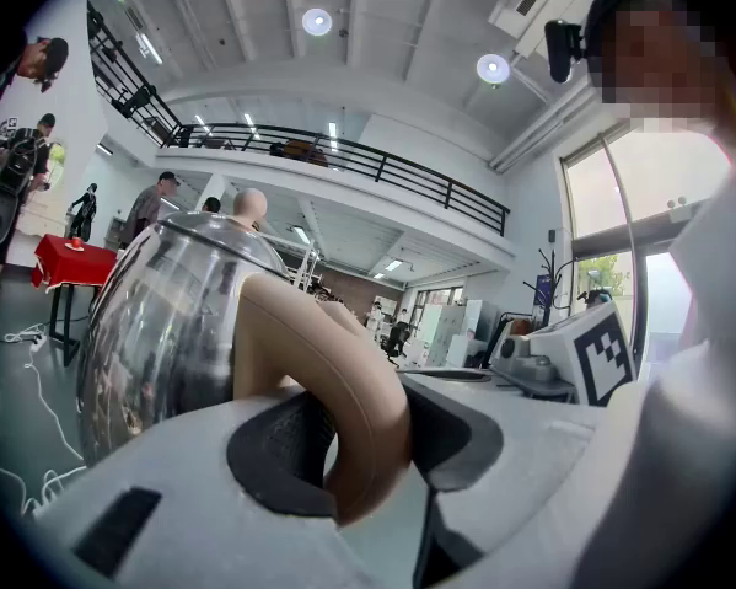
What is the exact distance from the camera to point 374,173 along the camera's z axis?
9.356 ft

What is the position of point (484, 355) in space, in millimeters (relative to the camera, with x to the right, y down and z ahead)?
(1790, 953, 2531)

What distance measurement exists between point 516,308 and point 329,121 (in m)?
6.421

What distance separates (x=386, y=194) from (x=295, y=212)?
97.27 inches

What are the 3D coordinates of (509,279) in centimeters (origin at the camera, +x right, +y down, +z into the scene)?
(252.4, -24.7, 286.4)

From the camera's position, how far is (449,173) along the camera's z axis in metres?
3.101

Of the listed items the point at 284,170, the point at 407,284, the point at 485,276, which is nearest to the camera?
the point at 284,170

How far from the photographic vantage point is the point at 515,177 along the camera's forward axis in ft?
9.555

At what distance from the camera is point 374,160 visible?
9.310 ft

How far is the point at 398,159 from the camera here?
2.857 meters

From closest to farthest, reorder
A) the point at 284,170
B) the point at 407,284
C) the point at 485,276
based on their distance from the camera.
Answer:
the point at 284,170 → the point at 485,276 → the point at 407,284

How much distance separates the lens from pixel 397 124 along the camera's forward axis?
9.880 ft

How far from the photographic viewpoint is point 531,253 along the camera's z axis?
245.0 cm

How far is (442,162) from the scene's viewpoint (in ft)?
10.168

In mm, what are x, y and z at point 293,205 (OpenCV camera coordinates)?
(-1649, -1950, 3670)

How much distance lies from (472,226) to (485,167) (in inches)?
77.98

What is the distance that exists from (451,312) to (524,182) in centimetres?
307.7

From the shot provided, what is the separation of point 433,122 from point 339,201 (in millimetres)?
2978

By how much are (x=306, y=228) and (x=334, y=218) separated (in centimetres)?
122.8

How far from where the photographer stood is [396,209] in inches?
103.74

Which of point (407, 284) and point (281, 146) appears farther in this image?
point (407, 284)

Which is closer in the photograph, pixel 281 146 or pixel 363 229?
pixel 281 146
